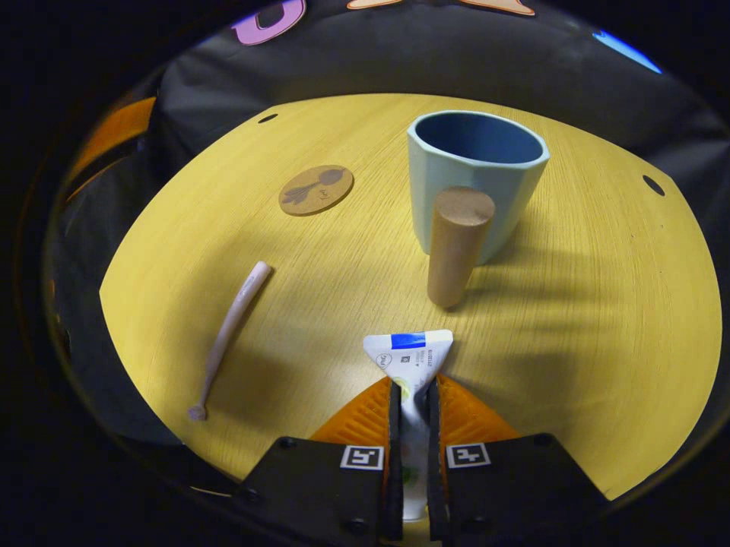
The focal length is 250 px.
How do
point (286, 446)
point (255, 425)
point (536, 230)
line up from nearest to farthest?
point (286, 446)
point (255, 425)
point (536, 230)

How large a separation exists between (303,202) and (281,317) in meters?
0.133

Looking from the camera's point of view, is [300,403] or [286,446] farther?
[300,403]

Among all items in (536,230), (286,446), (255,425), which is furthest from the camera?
(536,230)

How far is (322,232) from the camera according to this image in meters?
0.215

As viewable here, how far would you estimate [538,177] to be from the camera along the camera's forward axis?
9.5 centimetres

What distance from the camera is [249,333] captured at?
0.181m

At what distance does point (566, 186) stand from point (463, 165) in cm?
20.8

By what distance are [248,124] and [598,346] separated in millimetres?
819

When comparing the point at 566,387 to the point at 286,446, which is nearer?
the point at 286,446

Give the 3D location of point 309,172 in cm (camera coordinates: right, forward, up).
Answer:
(-7.3, 26.8, 13.7)

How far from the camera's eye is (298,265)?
20.3 centimetres

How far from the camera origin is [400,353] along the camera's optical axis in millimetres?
131

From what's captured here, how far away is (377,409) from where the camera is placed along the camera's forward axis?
100 millimetres

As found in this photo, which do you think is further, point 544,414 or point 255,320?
point 255,320

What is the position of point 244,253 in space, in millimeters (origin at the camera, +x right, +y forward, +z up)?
(-124, 226, 23)

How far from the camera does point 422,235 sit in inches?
6.60

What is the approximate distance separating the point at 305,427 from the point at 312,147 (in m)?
0.375

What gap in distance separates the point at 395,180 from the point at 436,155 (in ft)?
0.463

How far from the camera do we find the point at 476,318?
0.147 metres

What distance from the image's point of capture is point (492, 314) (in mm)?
146

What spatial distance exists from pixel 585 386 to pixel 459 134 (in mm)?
228

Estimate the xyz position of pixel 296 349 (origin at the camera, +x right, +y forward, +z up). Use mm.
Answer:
(-52, 166, -62)
